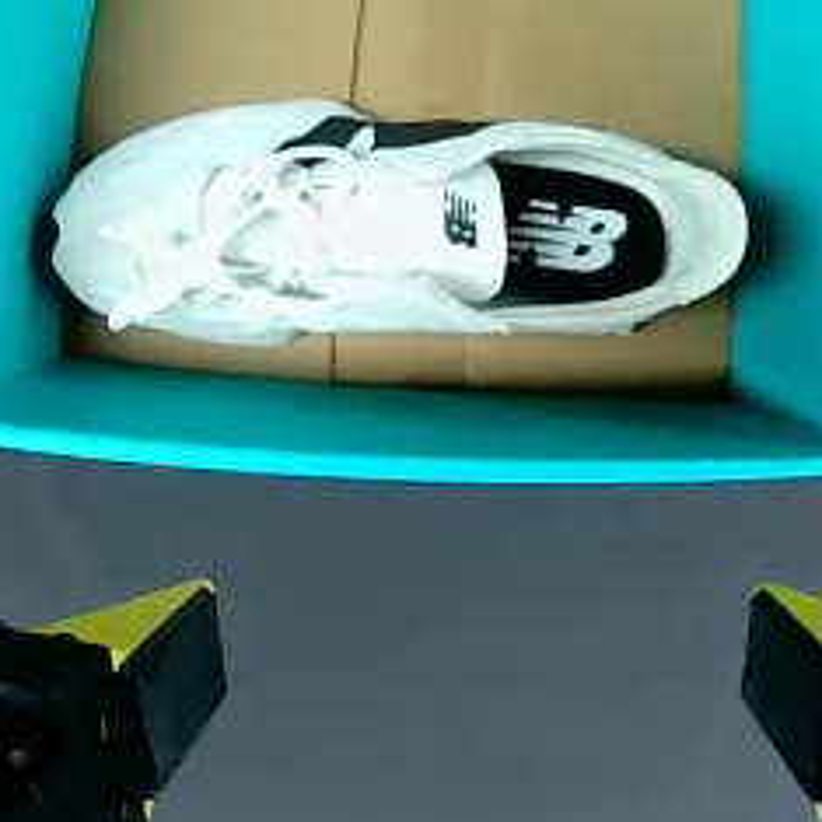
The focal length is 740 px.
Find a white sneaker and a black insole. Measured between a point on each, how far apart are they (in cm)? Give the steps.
White sneaker: pixel (260, 222), depth ≈ 26.4 cm
Black insole: pixel (585, 236), depth ≈ 31.8 cm
Gap across the image ≈ 12.8 cm
Depth gap = 31.8 − 26.4 = 5.4 cm
Distance = √(gap across the image² + depth gap²) = √(12.8² + 5.4²) = 13.9 cm
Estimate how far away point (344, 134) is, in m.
0.279
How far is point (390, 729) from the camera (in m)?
0.384
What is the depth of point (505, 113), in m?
0.358
